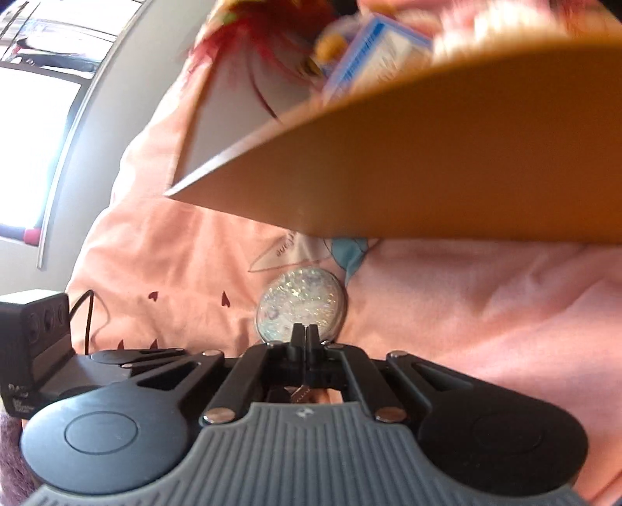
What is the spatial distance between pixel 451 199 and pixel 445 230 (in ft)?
0.141

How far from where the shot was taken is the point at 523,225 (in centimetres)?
9.0

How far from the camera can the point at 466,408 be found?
2.07 inches

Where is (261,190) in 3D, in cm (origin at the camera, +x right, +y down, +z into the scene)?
(-1.9, -2.9, 11.5)

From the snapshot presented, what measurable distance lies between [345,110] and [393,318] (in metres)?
0.132

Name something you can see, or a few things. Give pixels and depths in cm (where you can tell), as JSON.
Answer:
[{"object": "glitter disc", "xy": [301, 304], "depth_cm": 19.0}, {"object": "window", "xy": [31, 116]}]

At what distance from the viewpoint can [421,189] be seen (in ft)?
0.277

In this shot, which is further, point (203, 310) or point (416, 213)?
point (203, 310)

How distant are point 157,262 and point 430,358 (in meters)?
0.254

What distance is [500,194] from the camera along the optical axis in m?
0.071

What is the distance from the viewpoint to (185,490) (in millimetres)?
32

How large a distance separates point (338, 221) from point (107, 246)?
0.857 feet

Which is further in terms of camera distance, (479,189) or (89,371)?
(89,371)

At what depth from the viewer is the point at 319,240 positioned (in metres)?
0.212

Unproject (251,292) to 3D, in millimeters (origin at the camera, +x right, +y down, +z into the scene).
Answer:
(-48, 26, 247)

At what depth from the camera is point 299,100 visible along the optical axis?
19.9cm

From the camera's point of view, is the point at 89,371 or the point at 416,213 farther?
the point at 89,371

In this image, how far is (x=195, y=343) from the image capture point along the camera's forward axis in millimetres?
232
